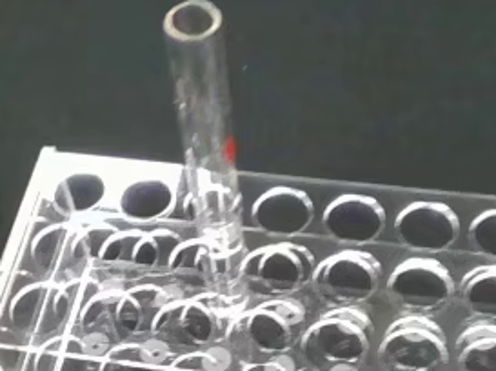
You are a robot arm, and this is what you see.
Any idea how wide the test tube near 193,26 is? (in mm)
approximately 16 mm
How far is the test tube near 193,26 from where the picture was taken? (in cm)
approximately 32.1 cm
